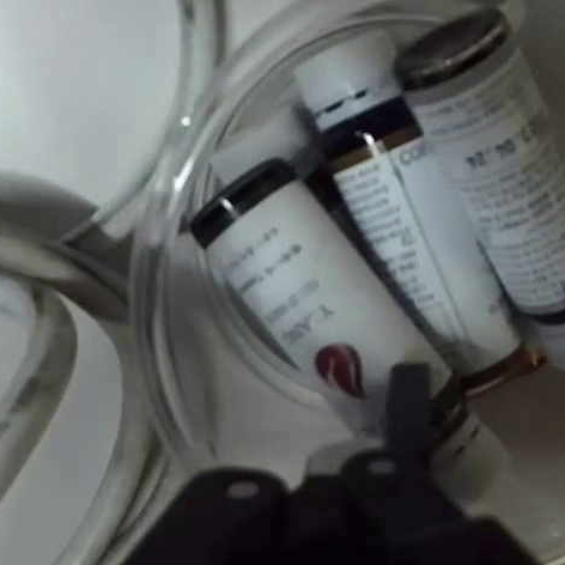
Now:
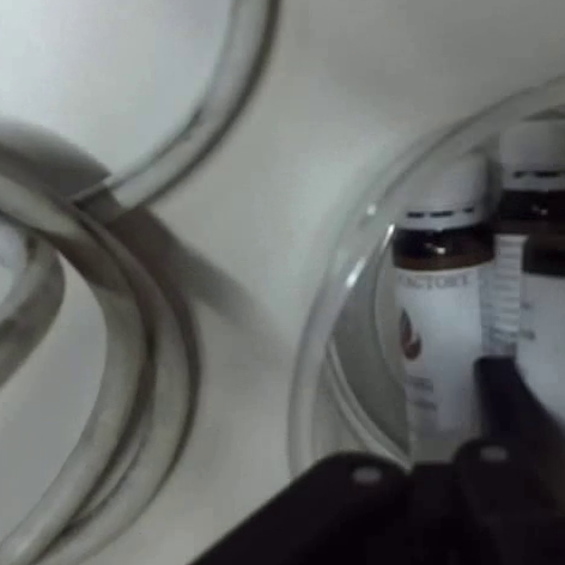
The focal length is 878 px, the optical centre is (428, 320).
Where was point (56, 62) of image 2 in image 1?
[25, 110]
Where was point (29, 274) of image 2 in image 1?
[41, 328]
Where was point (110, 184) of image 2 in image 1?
[99, 220]
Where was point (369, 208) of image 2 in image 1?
hidden
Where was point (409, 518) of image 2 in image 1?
on the gripper
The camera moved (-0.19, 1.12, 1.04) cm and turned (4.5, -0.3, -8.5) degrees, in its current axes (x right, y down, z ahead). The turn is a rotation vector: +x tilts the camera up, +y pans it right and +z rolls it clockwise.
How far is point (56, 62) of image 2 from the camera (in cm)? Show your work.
Match in image 1: (25, 110)
Lens distortion: small
Corrected for the turn = (25, 110) rotated by (-4.5, 0.3, 8.5) degrees = (67, 126)
Parallax in y = 126 - 62 = 64 px
Pixels from centre = 126 - 320 = -194 px
Depth = (focal length * move down - pixels from centre * move ahead) / parallax = (878 * 1.12 - (-194) * 1.04) / 64 = (983.36 - (-201.76)) / 64 = 1185.12 / 64 = 18.5 cm
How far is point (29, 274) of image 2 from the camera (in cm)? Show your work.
Match in image 1: (41, 328)
Lens distortion: small
Corrected for the turn = (41, 328) rotated by (-4.5, 0.3, 8.5) degrees = (44, 340)
Parallax in y = 340 - 274 = 66 px
Pixels from centre = 340 - 320 = 20 px
Depth = (focal length * move down - pixels from centre * move ahead) / parallax = (878 * 1.12 - 20 * 1.04) / 66 = (983.36 - 20.8) / 66 = 962.56 / 66 = 14.6 cm
